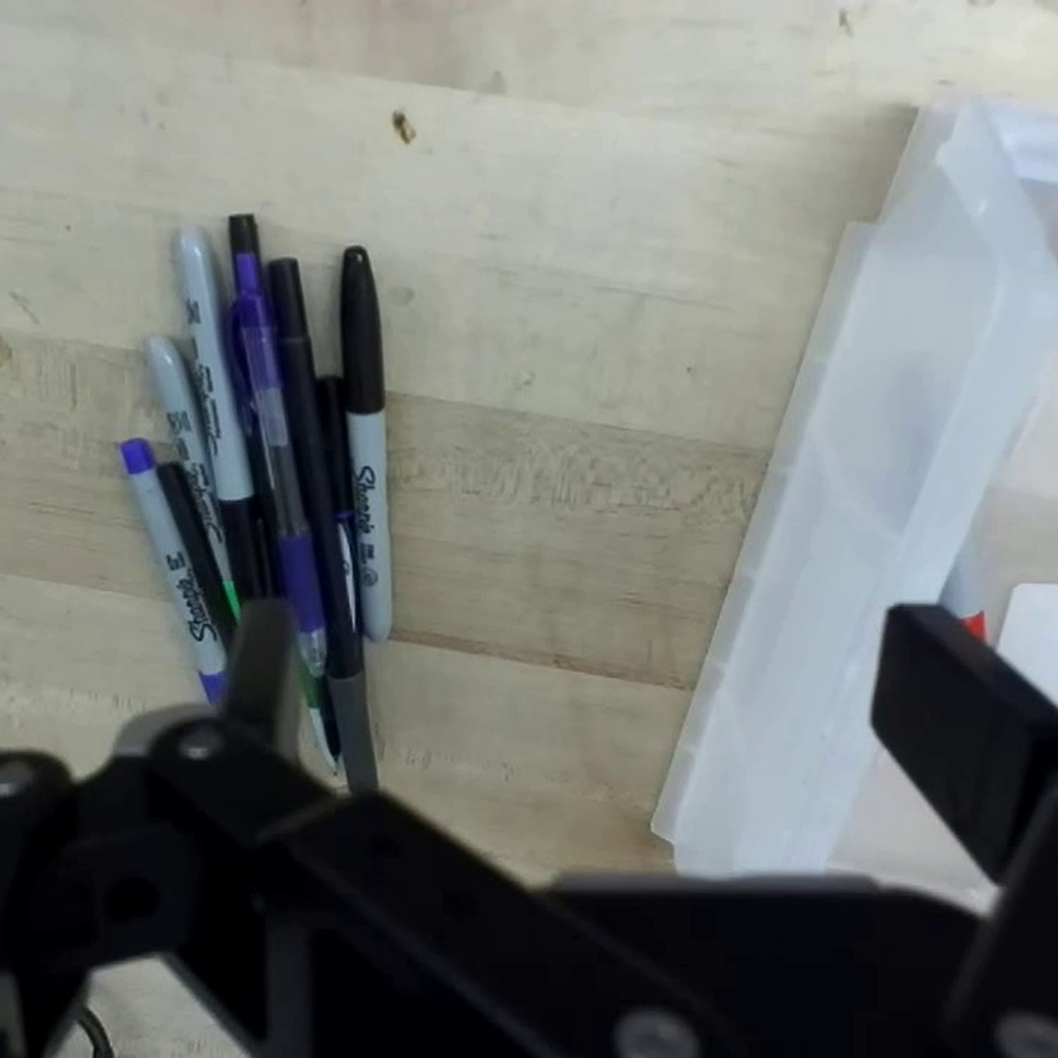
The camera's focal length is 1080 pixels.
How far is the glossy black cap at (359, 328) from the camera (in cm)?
32.1
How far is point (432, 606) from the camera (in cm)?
37.9
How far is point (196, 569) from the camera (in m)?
0.37
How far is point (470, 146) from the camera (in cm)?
31.2
